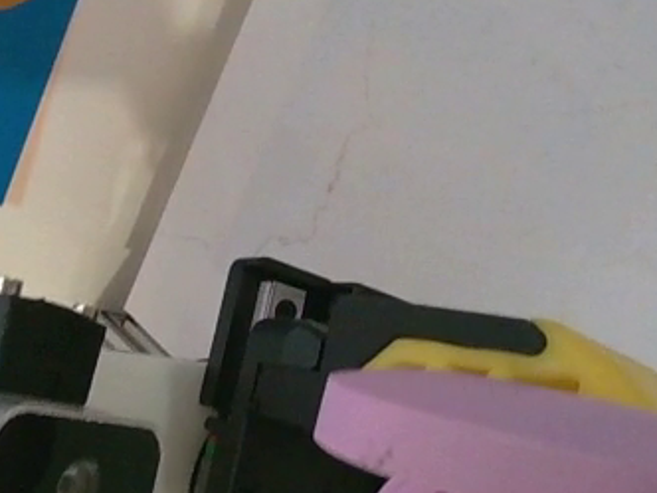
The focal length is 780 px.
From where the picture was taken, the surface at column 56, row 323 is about 4.9 in away.
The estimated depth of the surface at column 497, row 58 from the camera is 20.3 in.
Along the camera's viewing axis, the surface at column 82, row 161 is 28.8 in out.
